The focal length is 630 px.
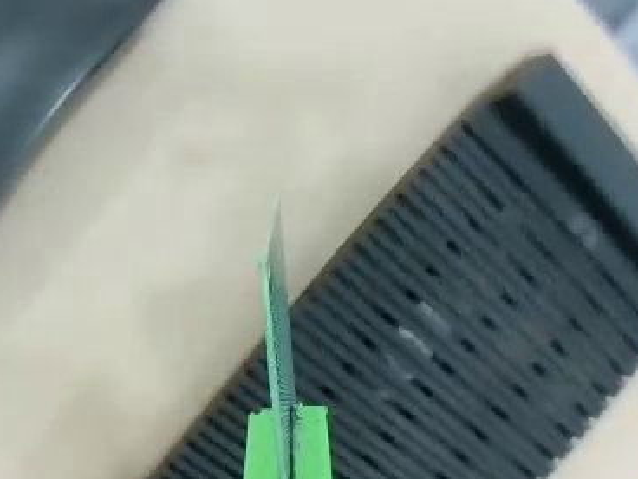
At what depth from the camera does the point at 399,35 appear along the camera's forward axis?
301mm

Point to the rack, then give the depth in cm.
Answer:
(496, 311), 30.7 cm

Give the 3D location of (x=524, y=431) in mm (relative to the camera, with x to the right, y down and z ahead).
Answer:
(112, 103, 317)

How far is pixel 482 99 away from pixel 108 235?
0.20 meters

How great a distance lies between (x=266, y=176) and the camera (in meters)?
0.30

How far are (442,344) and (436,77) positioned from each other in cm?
13.4

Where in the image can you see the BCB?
(274, 318)

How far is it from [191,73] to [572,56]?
20.2 cm

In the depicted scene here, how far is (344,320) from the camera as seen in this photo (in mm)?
295

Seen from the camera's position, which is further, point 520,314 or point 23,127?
point 520,314

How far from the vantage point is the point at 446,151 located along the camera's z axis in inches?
11.58

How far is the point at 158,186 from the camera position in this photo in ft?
0.96

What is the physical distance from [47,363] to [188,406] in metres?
0.08

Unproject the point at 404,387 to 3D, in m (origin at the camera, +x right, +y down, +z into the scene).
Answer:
(0.043, 0.073, 0.303)

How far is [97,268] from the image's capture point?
11.55 inches

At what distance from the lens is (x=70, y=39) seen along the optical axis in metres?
0.28

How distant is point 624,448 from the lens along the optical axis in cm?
35.9
